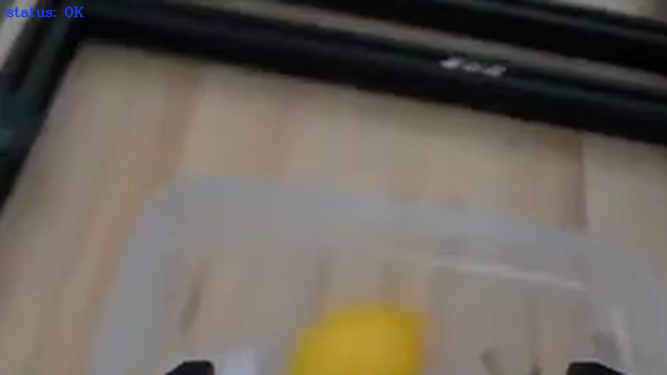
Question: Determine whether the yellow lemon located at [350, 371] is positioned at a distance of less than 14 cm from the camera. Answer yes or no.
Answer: no

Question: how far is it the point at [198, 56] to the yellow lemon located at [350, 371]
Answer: Around 18.9 cm.

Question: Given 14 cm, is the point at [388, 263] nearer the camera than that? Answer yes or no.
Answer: no

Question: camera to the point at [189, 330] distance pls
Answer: Estimated at 28.5 cm.

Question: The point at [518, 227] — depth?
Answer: Roughly 34.0 cm.

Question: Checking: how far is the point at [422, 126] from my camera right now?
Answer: Estimated at 37.2 cm.

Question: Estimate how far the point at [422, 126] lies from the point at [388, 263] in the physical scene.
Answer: Estimated: 8.2 cm.

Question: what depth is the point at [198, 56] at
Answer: It's about 38.1 cm away.

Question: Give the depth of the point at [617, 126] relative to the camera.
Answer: 38.2 cm from the camera.

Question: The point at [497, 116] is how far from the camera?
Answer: 38.5 cm.

